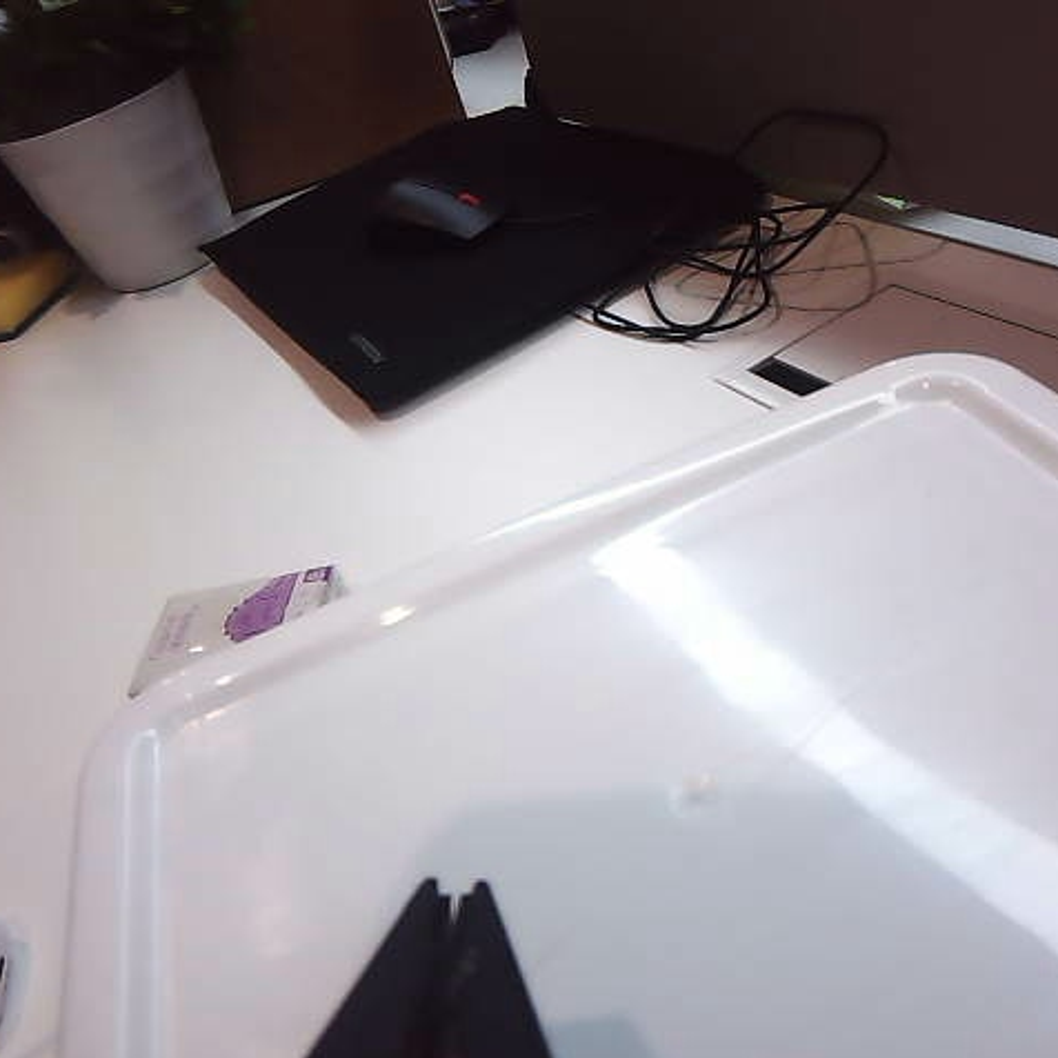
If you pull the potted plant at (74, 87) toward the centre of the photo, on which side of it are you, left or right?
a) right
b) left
a
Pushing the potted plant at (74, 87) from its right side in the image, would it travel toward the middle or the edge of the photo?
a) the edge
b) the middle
a
